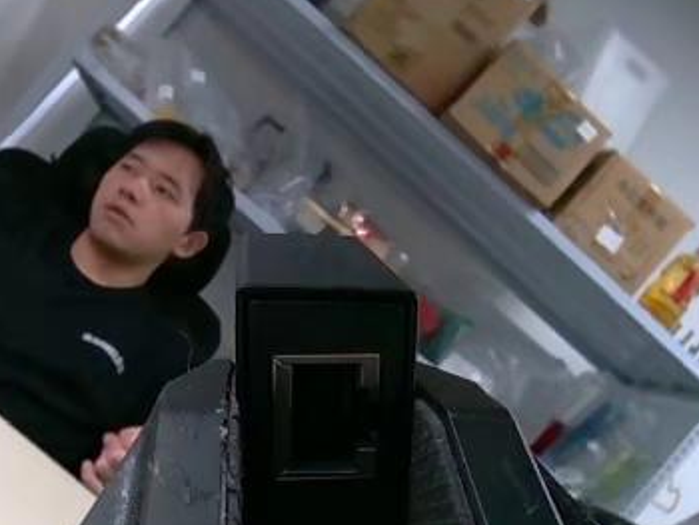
1. What's the distance to the point at (280, 404) from the camera position?
3.3 inches
2. Find the distance between the point at (138, 302) and the point at (444, 494).
42.1 inches
3. Between the point at (444, 494) and the point at (32, 268), which is at greater depth?
the point at (32, 268)
4. the depth at the point at (138, 302)?
43.1 inches
5. What's the distance to the point at (524, 492) from the camera position?
2.7 inches
6. depth from camera for the point at (452, 498)
2.8 inches
